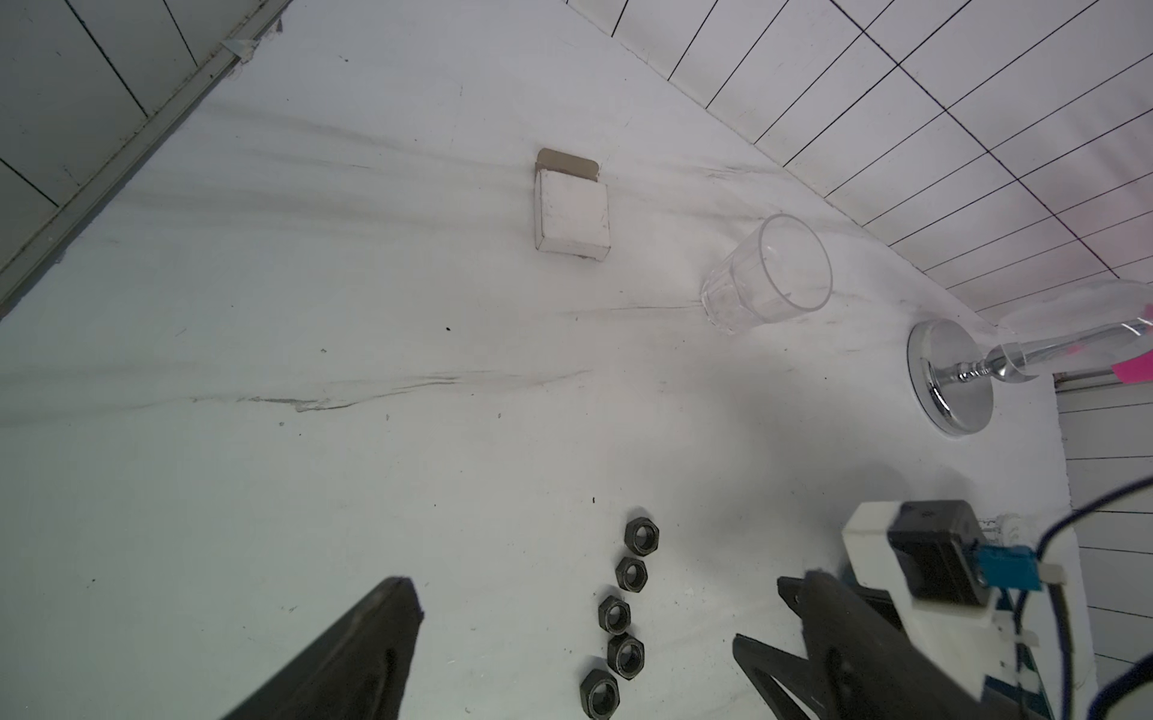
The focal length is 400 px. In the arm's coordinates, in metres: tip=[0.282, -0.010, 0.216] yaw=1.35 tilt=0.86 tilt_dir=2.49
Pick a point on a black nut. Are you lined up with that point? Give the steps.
Black nut: pixel (598, 688)
Going straight down, the gripper lands at: (459, 526)
Gap right in the picture ≈ 0.100 m
Gap up in the picture ≈ -0.102 m
Picture right, in the arm's axes = (cos(yaw), sin(yaw)) = (cos(1.35), sin(1.35)) = (0.219, 0.976)
Picture up, in the arm's axes = (-sin(yaw), cos(yaw)) = (-0.976, 0.219)
Move = gap right × picture right + gap up × picture up = 0.100 × (0.219, 0.976) + (-0.102) × (-0.976, 0.219) = (0.121, 0.075) m
New position = tip + move = (0.282, -0.010) + (0.121, 0.075) = (0.403, 0.065) m
Length of the move = √(0.121² + 0.075²) = 0.142 m
Lined up (within 0.02 m)? 0.142 ≥ 0.02, so no
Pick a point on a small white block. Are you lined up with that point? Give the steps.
Small white block: pixel (570, 198)
Going straight down, the gripper lands at: (459, 526)
Gap right in the picture ≈ 0.066 m
Gap up in the picture ≈ 0.243 m
Picture right, in the arm's axes = (cos(yaw), sin(yaw)) = (cos(1.35), sin(1.35)) = (0.219, 0.976)
Picture up, in the arm's axes = (-sin(yaw), cos(yaw)) = (-0.976, 0.219)
Move = gap right × picture right + gap up × picture up = 0.066 × (0.219, 0.976) + 0.243 × (-0.976, 0.219) = (-0.223, 0.118) m
New position = tip + move = (0.282, -0.010) + (-0.223, 0.118) = (0.059, 0.108) m
Length of the move = √((-0.223)² + 0.118²) = 0.252 m
Lined up (within 0.02 m)? 0.252 ≥ 0.02, so no
